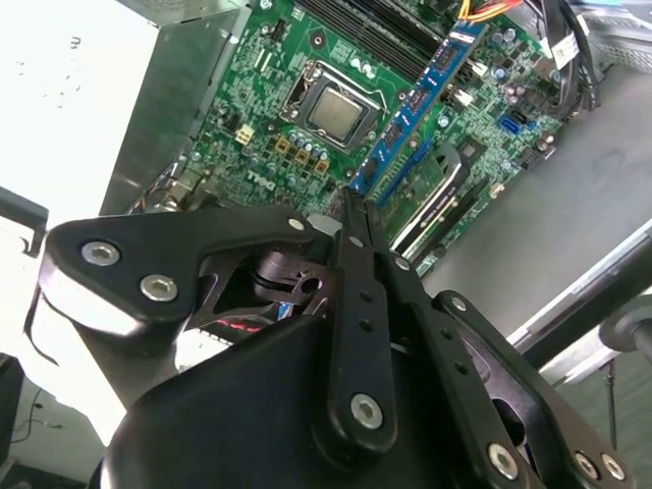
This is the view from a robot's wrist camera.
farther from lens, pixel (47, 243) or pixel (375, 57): pixel (375, 57)
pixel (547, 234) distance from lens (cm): 28.1
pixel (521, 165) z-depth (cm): 32.5
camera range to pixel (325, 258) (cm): 12.4
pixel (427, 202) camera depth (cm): 27.8
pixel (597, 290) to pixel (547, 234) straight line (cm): 8.3
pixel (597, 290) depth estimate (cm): 20.5
